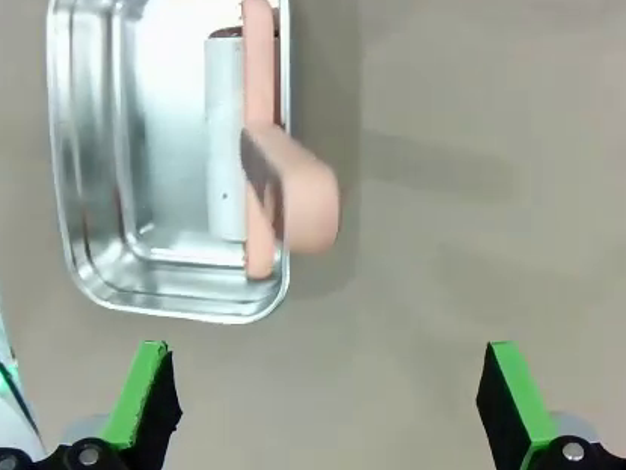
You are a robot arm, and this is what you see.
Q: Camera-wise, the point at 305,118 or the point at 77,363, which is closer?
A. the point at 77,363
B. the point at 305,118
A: B
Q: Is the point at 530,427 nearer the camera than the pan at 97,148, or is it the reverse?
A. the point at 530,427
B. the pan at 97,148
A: A
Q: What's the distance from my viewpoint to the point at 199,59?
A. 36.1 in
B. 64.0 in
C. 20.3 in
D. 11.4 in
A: D
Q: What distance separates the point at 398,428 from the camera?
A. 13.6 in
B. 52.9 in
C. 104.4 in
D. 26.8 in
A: A
